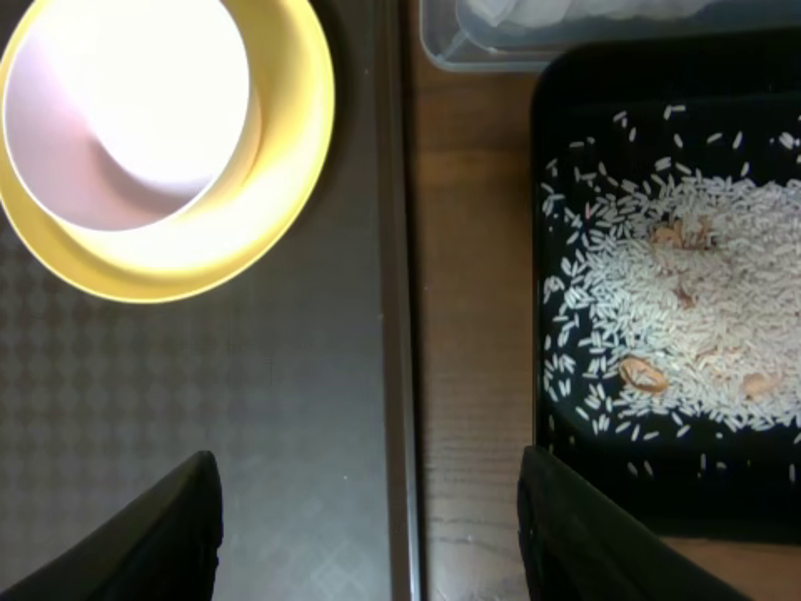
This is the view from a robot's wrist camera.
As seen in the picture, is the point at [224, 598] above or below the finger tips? In the picture, the point at [224, 598] is below the finger tips.
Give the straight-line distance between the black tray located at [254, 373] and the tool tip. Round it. Measured from the fingertips, the black tray located at [254, 373] is 18 cm away.
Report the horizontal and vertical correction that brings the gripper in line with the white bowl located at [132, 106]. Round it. Pointing the fingers straight at the white bowl located at [132, 106] calls for a shift of 12 cm left and 5 cm up.
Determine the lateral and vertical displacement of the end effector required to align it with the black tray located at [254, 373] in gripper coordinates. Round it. In the end effector's frame, pointing the fingers straight at the black tray located at [254, 373] calls for a shift of 5 cm left and 7 cm down.
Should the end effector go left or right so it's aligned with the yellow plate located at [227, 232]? With respect to the fingers, the yellow plate located at [227, 232] is located on the left.
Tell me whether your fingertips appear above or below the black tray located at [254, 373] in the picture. The fingertips appear below the black tray located at [254, 373] in the picture.
